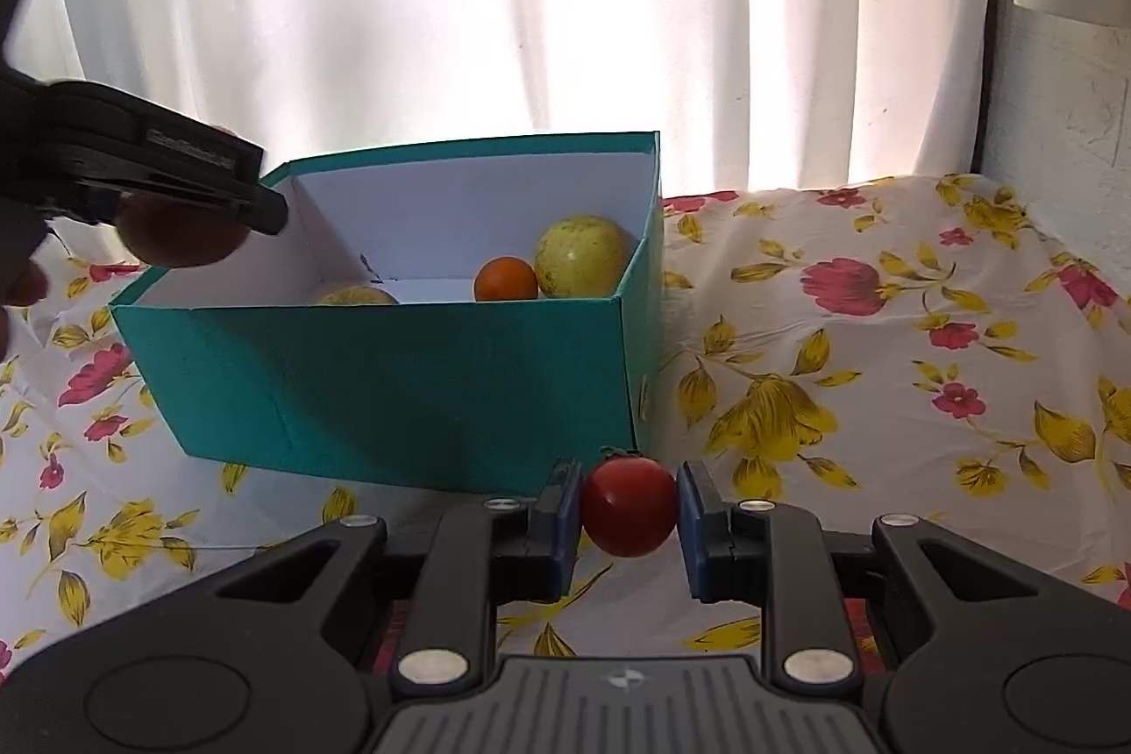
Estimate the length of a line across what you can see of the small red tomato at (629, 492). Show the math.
Actual size ~ 2.0 cm
Opposite edges: (629, 455), (629, 558)
Apparent size = 558 - 455 = 103 px
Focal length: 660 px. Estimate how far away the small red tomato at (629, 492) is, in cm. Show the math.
Distance from the camera = focal length * actual size / apparent size = 660 * 2.0 / 103 = 12.8 cm
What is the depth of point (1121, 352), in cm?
33.7
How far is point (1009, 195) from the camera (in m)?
0.533
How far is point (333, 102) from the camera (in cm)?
49.7
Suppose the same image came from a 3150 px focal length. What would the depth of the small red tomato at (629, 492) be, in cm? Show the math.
Distance from the camera = focal length * actual size / apparent size = 3150 * 2.0 / 103 = 61.2 cm
